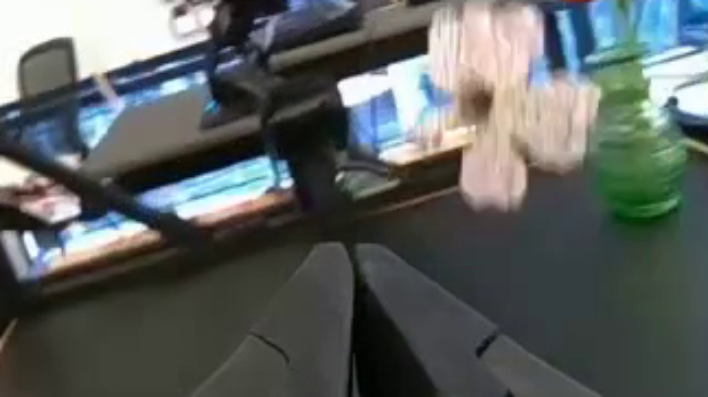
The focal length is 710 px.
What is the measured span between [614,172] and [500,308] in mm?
153

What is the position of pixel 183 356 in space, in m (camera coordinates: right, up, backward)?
(-0.138, -0.126, -0.573)

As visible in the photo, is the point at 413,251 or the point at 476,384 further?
the point at 413,251

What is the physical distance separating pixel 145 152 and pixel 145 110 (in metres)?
0.399

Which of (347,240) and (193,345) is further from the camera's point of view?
(347,240)

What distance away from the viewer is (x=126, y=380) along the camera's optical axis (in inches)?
21.98

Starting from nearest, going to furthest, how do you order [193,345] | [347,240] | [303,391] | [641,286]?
[303,391], [641,286], [193,345], [347,240]

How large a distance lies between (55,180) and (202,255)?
0.567 feet

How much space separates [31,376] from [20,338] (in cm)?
9.4

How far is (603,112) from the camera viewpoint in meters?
0.585

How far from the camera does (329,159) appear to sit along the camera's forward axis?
76.4 cm

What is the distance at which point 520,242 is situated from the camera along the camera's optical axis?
0.616m

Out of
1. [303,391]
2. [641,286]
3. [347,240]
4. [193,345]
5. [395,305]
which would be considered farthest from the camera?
[347,240]

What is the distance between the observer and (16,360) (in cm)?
64.4

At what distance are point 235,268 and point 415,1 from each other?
2.348ft

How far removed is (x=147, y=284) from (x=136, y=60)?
2540 mm

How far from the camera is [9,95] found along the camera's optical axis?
3.013m

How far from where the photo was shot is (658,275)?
517 millimetres

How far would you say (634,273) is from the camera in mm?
525

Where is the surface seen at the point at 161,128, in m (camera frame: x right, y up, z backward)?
(-0.339, 0.123, -1.222)

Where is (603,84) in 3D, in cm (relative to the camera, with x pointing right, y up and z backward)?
(19.7, 9.2, -57.8)

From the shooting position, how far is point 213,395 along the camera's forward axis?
63mm
